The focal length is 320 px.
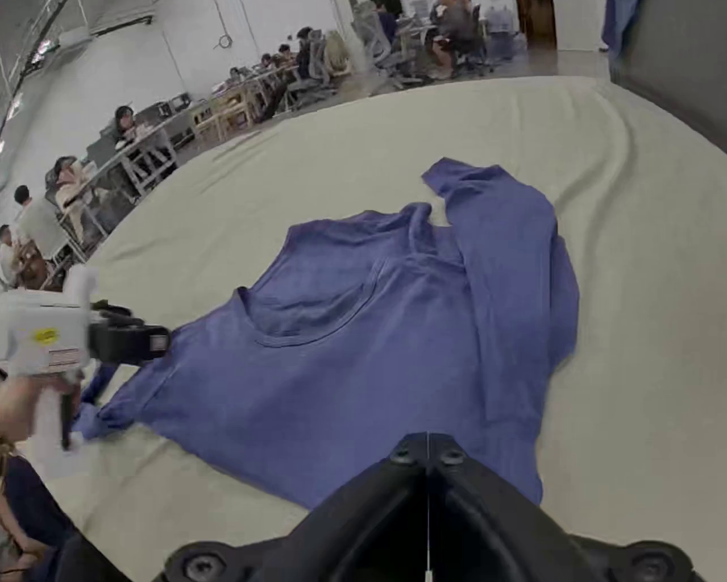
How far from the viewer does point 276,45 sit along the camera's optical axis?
18.956 ft

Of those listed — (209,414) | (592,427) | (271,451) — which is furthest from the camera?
(209,414)

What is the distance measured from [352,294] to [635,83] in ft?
3.500

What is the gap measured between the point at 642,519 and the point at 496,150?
0.562 meters

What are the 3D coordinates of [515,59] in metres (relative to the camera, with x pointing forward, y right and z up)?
(4.074, 2.329, 3.921)

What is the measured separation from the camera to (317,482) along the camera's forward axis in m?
0.219

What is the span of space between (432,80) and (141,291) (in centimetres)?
421.7

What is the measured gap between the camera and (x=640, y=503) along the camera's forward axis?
4.82 inches

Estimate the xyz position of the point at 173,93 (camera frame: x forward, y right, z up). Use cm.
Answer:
(692.4, -546.0, 525.4)

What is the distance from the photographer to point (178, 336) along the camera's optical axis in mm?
403

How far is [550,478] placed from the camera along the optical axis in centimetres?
16.4

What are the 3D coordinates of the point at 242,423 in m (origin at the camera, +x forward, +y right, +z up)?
(0.273, -0.116, -0.119)

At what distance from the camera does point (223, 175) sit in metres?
0.942

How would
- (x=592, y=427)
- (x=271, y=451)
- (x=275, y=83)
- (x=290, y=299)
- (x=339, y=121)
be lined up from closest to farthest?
(x=592, y=427) < (x=271, y=451) < (x=290, y=299) < (x=339, y=121) < (x=275, y=83)

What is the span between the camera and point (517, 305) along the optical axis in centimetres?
26.0

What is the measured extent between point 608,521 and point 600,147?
56.9 cm

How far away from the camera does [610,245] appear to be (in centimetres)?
27.6

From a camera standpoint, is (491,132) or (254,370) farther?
(491,132)

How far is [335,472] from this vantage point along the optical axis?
220 millimetres

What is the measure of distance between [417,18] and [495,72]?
134.9 cm

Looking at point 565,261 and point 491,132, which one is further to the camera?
point 491,132

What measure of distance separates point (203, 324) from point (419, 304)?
0.941ft

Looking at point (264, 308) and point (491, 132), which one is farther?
point (491, 132)
